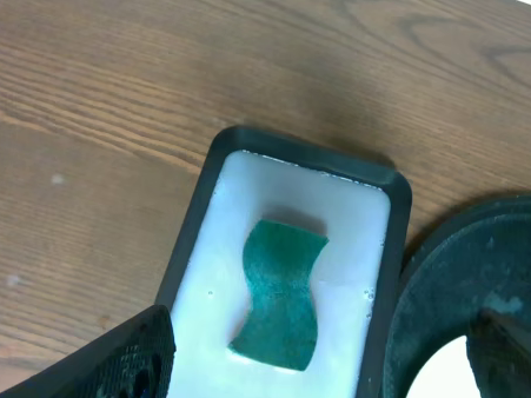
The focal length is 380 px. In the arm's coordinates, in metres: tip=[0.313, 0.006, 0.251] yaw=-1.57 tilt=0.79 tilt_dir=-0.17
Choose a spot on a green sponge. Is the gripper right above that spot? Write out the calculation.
Green sponge: at (276, 339)
Going straight down, the gripper lands at: (269, 320)
Gap right in the image ≈ 0.006 m
Gap up in the image ≈ -0.014 m
Image right, in the arm's axes = (cos(yaw), sin(yaw)) = (cos(-1.57), sin(-1.57)) = (0.001, -1.000)
Image up, in the arm's axes = (-sin(yaw), cos(yaw)) = (1.000, 0.001)
Move = gap right · image right + gap up · image up = 0.006 · (0.001, -1.000) + (-0.014) · (1.000, 0.001) = (-0.014, -0.006) m
Target = tip + move = (0.313, 0.006) + (-0.014, -0.006) = (0.299, 0.000) m
Length of the move = √((-0.014)² + (-0.006)²) = 0.015 m
Lined up (within 0.02 m)? 0.015 < 0.02, so yes
